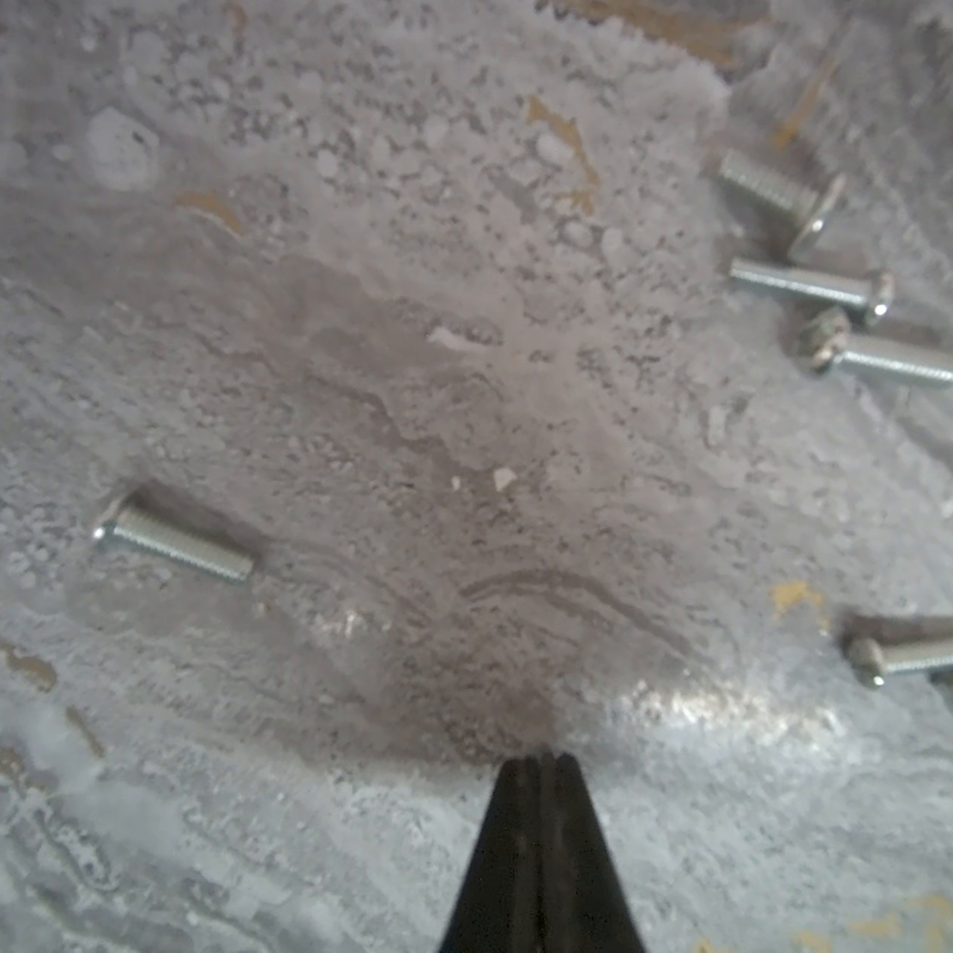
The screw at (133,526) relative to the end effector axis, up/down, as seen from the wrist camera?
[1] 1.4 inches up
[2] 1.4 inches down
[1]
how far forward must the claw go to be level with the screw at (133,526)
0.6 inches
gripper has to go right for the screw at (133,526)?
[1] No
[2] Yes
[1]
